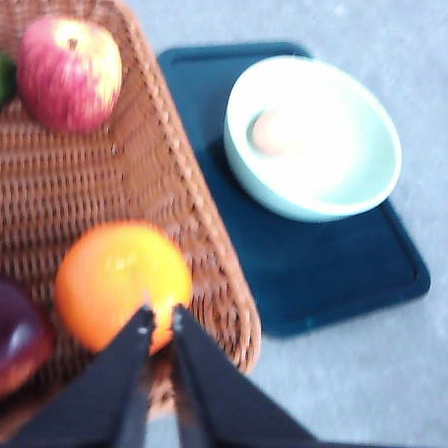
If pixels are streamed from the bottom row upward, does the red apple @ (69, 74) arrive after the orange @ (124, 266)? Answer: yes
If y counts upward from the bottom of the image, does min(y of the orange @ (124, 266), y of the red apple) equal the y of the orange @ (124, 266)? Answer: yes
